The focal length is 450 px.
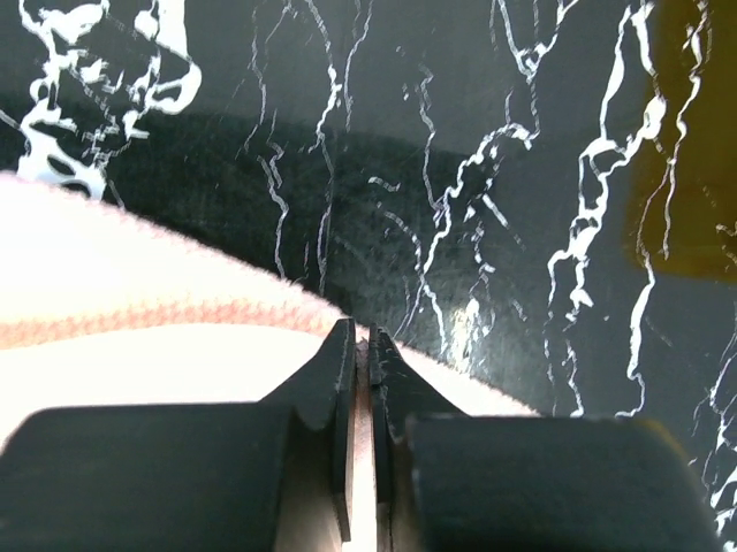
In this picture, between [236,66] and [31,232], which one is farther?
[236,66]

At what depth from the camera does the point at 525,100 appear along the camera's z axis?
0.200 meters

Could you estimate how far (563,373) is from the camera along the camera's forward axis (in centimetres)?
21.7

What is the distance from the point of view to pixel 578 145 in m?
0.208

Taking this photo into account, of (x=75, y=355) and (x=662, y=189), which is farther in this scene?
(x=662, y=189)

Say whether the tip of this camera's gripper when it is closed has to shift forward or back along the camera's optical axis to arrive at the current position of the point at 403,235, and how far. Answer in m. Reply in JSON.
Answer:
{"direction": "forward", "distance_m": 0.041}

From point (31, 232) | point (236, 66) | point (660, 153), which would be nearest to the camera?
point (31, 232)

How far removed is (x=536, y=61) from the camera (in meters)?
0.199

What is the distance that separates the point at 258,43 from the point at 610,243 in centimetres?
18.2

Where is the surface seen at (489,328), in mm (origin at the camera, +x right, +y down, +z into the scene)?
(55, 22, 205)

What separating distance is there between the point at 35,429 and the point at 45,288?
0.478 ft

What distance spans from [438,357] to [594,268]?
90 millimetres

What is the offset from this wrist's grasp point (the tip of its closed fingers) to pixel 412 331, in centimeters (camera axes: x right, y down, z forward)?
(2.0, 0.3, 4.6)

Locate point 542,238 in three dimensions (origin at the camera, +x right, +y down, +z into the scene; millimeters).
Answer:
(80, -19, 207)

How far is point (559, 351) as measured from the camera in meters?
0.215

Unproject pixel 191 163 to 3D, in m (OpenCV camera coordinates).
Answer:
(-0.067, -0.044, 0.168)

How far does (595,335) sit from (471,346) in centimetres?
6.7

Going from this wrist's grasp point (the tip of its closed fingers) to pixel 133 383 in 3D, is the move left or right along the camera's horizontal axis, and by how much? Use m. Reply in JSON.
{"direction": "left", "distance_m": 0.084}

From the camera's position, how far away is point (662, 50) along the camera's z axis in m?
0.215

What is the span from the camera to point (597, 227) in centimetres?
21.4

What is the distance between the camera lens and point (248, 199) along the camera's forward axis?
0.570ft

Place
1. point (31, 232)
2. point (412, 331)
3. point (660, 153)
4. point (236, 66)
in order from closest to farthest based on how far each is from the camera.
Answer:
point (31, 232) < point (236, 66) < point (412, 331) < point (660, 153)

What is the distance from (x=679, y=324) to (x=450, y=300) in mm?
131

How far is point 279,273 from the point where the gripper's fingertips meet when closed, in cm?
5.1

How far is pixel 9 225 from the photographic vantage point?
0.480 feet

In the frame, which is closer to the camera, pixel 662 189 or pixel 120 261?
pixel 120 261

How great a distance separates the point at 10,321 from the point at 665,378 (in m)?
0.291
